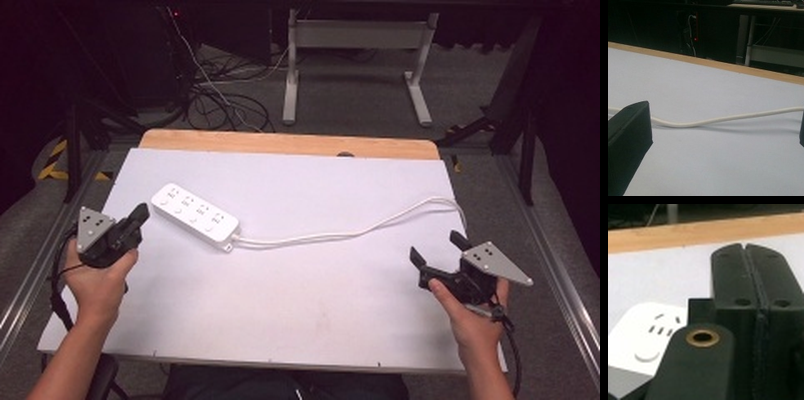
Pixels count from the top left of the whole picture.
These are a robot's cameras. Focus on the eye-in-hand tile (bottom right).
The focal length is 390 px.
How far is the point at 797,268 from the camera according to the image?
0.40 meters

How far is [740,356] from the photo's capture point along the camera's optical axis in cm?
8.6

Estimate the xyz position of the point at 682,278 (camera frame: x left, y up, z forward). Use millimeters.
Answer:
(23, 24, 380)

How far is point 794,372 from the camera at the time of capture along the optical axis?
85 mm

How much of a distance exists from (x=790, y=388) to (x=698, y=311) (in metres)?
0.03

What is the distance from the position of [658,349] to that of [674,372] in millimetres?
182

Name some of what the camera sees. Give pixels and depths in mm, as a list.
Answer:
- strip (642, 338): 256 mm

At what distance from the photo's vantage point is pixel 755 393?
8.8 centimetres

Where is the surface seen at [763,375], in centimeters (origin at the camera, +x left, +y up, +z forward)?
(-1.3, -1.6, 8.7)

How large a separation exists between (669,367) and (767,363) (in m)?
0.03

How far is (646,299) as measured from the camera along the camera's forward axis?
0.35 m

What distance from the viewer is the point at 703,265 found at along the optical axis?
15.71 inches

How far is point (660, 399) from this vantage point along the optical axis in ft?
0.20

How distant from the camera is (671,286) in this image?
0.37m

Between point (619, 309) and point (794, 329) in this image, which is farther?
point (619, 309)

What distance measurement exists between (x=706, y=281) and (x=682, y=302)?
43 millimetres
